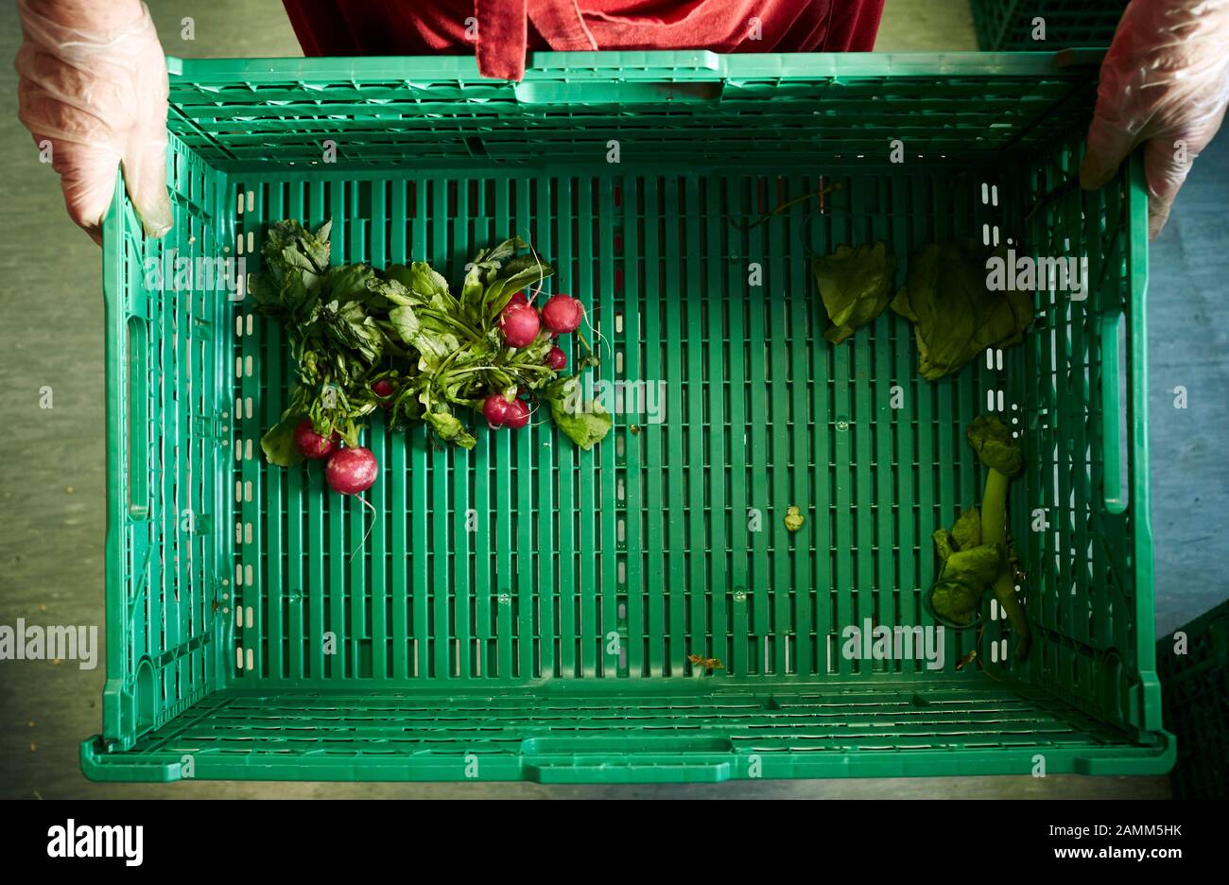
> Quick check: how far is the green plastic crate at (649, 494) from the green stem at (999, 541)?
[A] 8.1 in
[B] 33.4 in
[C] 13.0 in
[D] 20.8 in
[A] 8.1 in
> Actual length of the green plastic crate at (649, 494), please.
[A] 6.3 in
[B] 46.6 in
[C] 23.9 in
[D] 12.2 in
[C] 23.9 in
